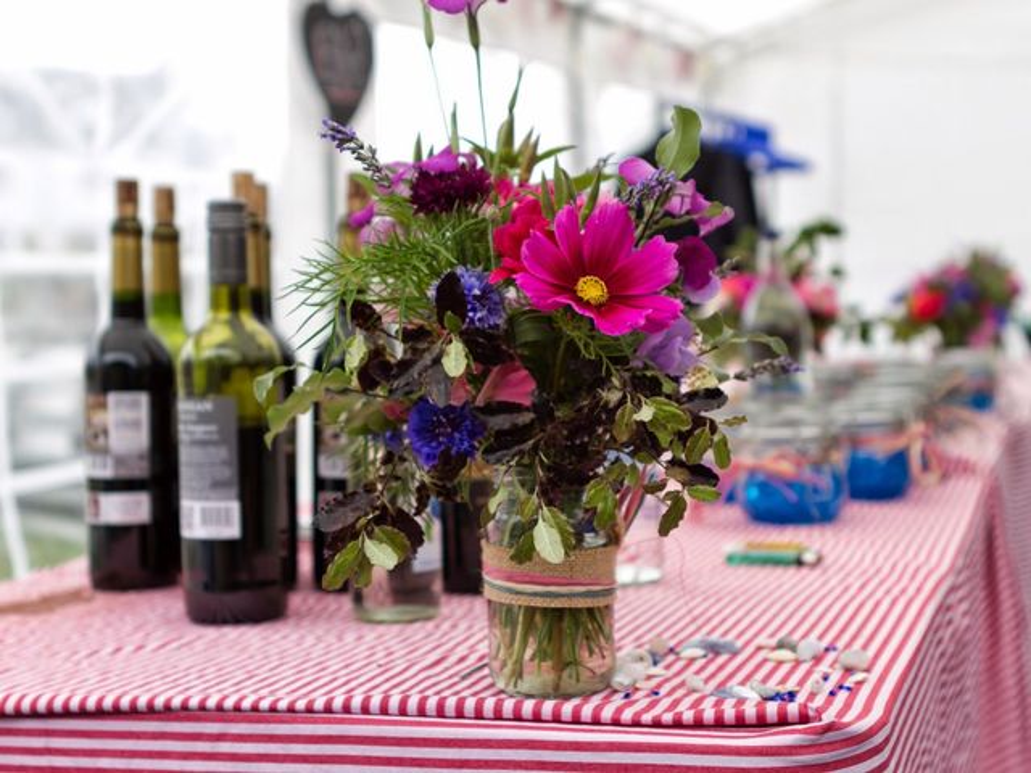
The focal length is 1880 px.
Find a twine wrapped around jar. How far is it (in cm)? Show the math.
Position in the image: (551, 578)
Edge pixels: (484, 578), (614, 580)
Apparent size = √((614 − 484)² + (580 − 578)²) = 130 px
True size ≈ 8.1 cm
Depth = focal length × true size / apparent size = 1880 × 8.1 / 130 = 117.1 cm
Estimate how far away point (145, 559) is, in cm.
152.0
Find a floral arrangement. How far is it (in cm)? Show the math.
Position in the image: (796, 272)
Edge pixels: (727, 277), (843, 274)
Apparent size = √((843 − 727)² + (277 − 274)²) = 116 px
True size ≈ 16.2 cm
Depth = focal length × true size / apparent size = 1880 × 16.2 / 116 = 262.6 cm
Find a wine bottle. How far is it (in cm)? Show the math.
Position in the image: (227, 446)
Edge pixels: (221, 202), (234, 620)
Apparent size = √((234 − 221)² + (620 − 202)²) = 418 px
True size ≈ 30.5 cm
Depth = focal length × true size / apparent size = 1880 × 30.5 / 418 = 137.2 cm
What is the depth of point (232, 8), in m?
3.320
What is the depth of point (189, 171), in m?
3.391
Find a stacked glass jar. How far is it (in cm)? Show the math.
Position in the image: (790, 467)
Edge pixels: (767, 406), (809, 522)
Apparent size = √((809 − 767)² + (522 − 406)²) = 123 px
True size ≈ 11.5 cm
Depth = focal length × true size / apparent size = 1880 × 11.5 / 123 = 175.8 cm
